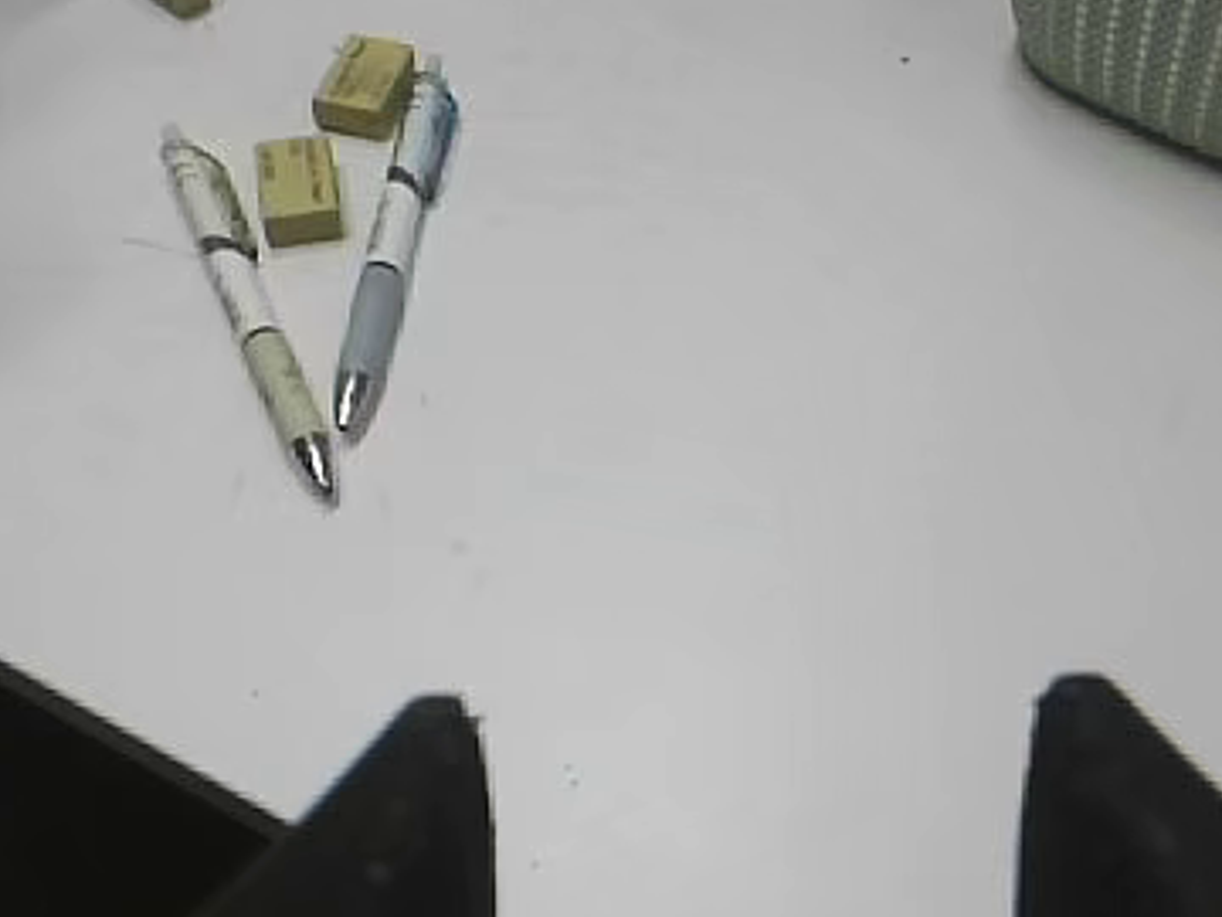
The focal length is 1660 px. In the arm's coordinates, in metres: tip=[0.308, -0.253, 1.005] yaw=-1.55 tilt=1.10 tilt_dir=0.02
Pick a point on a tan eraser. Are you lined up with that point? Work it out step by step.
Tan eraser: at (361, 96)
Spot straight below the gripper: below the picture
Offset right in the picture ≈ -0.111 m
Offset up in the picture ≈ 0.334 m
Picture right, in the arm's axes = (cos(yaw), sin(yaw)) = (cos(-1.55), sin(-1.55)) = (0.021, -1.000)
Picture up, in the arm's axes = (-sin(yaw), cos(yaw)) = (1.000, 0.021)
Move = offset right × picture right + offset up × picture up = -0.111 × (0.021, -1.000) + 0.334 × (1.000, 0.021) = (0.332, 0.118) m
New position = tip + move = (0.308, -0.253) + (0.332, 0.118) = (0.640, -0.135) m
Length of the move = √(0.332² + 0.118²) = 0.352 m
Lined up (within 0.02 m)? 0.352 ≥ 0.02, so no
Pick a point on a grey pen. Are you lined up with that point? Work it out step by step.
Grey pen: at (429, 120)
Spot straight below the gripper: below the picture
Offset right in the picture ≈ -0.091 m
Offset up in the picture ≈ 0.327 m
Picture right, in the arm's axes = (cos(yaw), sin(yaw)) = (cos(-1.55), sin(-1.55)) = (0.021, -1.000)
Picture up, in the arm's axes = (-sin(yaw), cos(yaw)) = (1.000, 0.021)
Move = offset right × picture right + offset up × picture up = -0.091 × (0.021, -1.000) + 0.327 × (1.000, 0.021) = (0.325, 0.098) m
New position = tip + move = (0.308, -0.253) + (0.325, 0.098) = (0.633, -0.155) m
Length of the move = √(0.325² + 0.098²) = 0.339 m
Lined up (within 0.02 m)? 0.339 ≥ 0.02, so no
